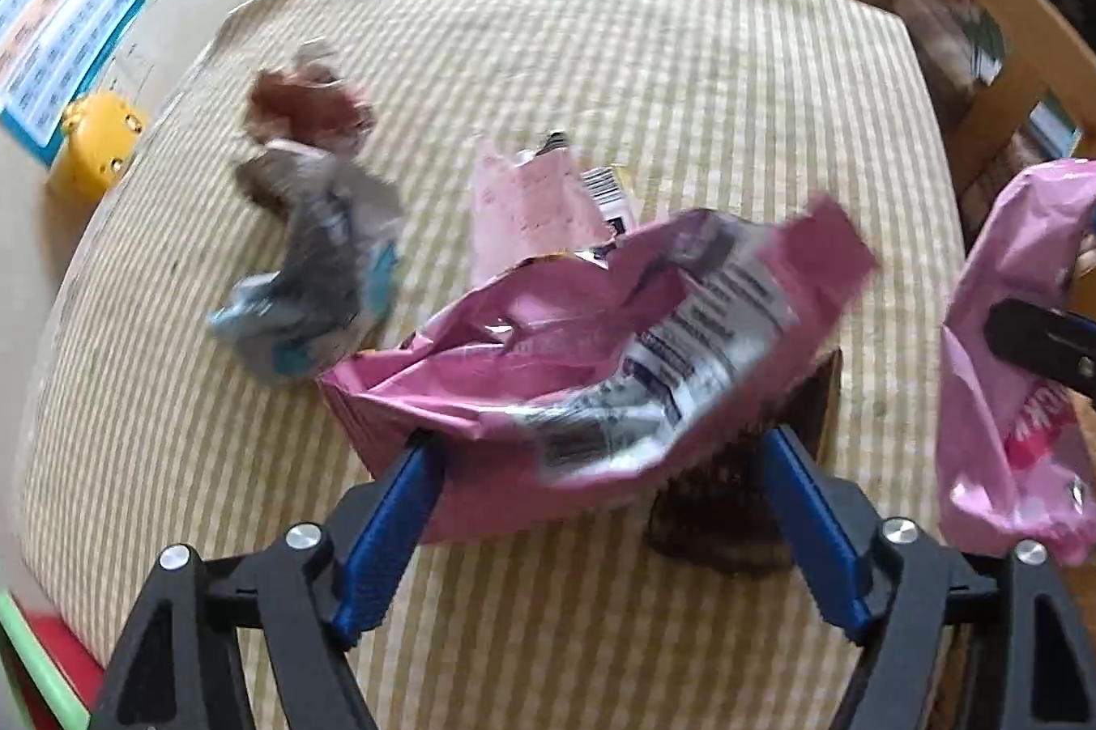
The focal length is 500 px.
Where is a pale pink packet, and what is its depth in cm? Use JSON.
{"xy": [574, 380], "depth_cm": 11.9}
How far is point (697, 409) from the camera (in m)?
0.11
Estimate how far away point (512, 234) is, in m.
0.15
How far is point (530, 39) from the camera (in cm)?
24.8
